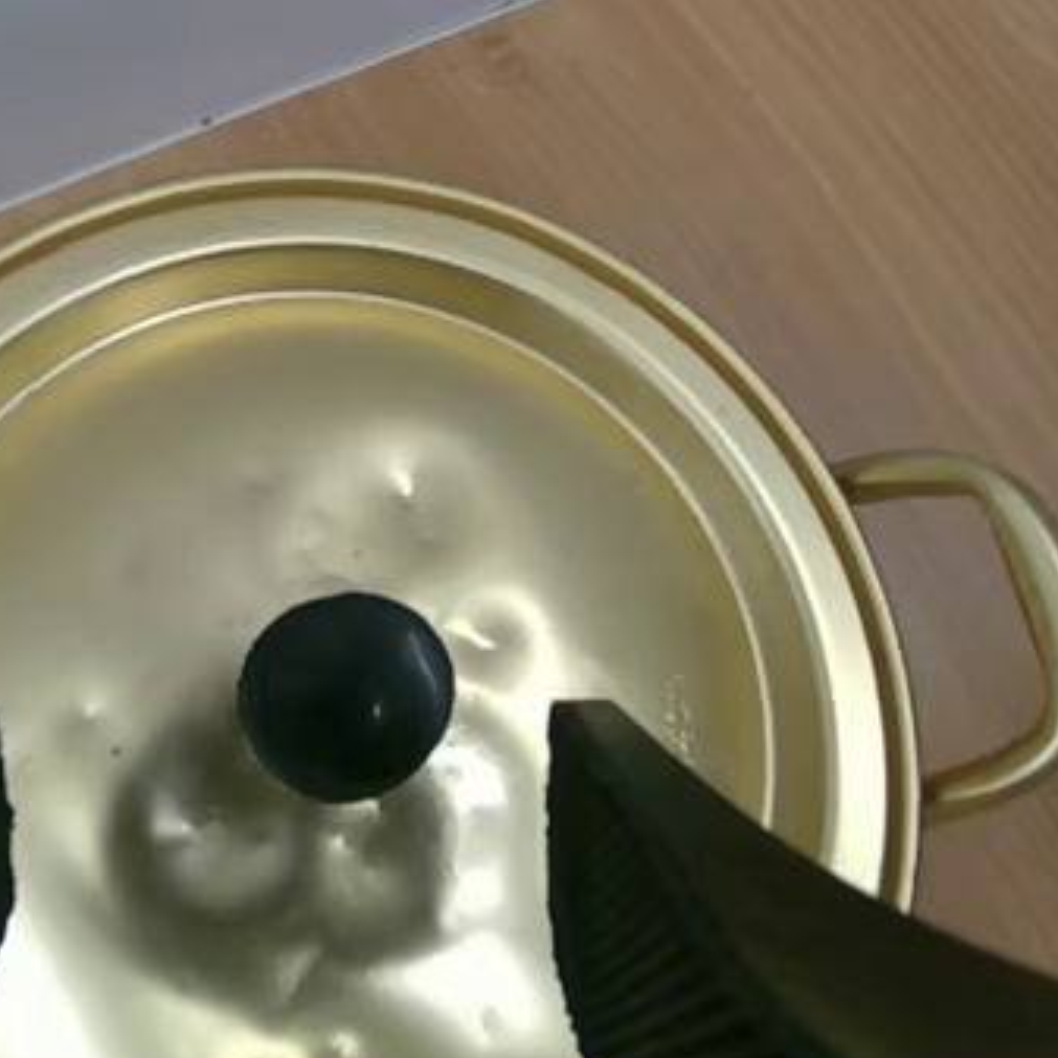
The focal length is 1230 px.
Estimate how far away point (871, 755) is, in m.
0.177
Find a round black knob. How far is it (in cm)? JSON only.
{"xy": [343, 692], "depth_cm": 14.4}
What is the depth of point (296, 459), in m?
0.182
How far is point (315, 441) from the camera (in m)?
0.183
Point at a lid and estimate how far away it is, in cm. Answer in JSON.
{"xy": [218, 403], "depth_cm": 18.4}
